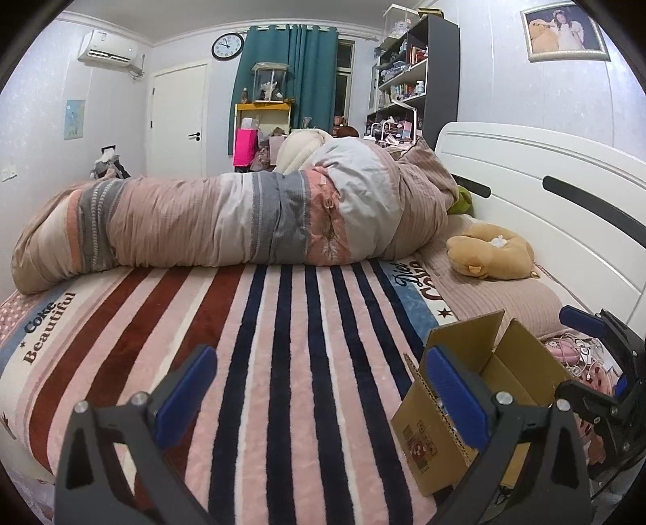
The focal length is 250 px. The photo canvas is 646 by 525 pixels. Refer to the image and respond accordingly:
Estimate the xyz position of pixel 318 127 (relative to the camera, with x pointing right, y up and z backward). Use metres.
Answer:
(-0.037, 1.690, -2.497)

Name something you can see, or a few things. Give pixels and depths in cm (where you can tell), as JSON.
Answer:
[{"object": "tan plush toy", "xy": [489, 253], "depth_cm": 54.4}, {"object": "white headboard", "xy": [565, 210]}, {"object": "door", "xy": [178, 121], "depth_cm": 233.0}, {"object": "rolled quilt", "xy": [242, 221], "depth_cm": 59.3}, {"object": "striped blanket", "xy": [262, 343], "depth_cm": 44.3}]

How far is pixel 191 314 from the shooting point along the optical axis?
481 mm

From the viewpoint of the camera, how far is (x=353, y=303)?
586mm

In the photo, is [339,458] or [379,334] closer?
[339,458]

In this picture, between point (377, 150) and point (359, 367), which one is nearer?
point (359, 367)

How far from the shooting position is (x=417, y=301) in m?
0.60

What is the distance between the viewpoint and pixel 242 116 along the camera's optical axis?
2302 mm

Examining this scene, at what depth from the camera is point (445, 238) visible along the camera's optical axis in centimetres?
77.5

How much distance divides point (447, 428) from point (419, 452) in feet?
0.26

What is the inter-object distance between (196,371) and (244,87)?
310.2cm

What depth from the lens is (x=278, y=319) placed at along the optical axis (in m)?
0.51

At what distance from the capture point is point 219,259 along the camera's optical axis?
0.63 metres

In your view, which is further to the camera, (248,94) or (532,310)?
(248,94)

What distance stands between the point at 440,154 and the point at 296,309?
4.512 feet

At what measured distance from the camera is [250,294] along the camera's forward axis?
0.58 meters

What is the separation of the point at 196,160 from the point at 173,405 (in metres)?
3.35

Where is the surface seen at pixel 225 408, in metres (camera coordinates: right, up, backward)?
(-0.142, -0.200, -0.308)
